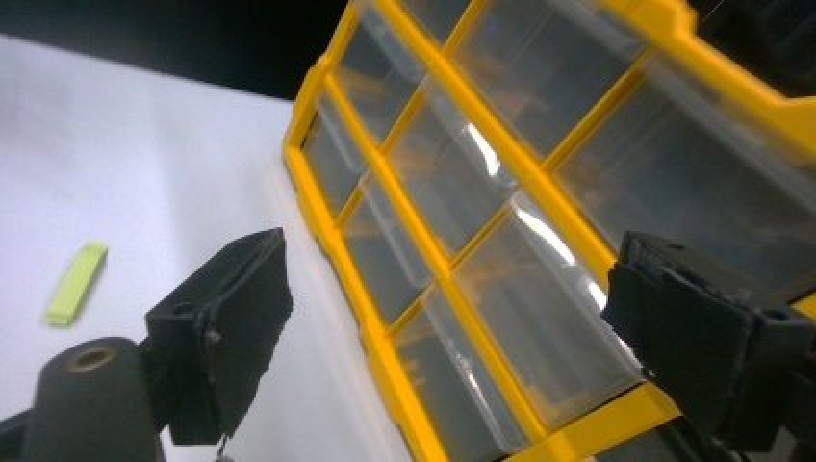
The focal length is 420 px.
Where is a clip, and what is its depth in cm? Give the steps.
Pixel: (76, 282)
Opposite edges: (54, 326), (97, 240)
Size in the image = √((97 - 54)² + (326 - 240)²) = 96 px
Physical size ≈ 6.5 cm
Depth = focal length × physical size / size in the image = 420 × 6.5 / 96 = 28.4 cm
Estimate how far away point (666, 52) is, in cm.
19.2
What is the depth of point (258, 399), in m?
0.288
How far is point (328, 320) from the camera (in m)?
0.361
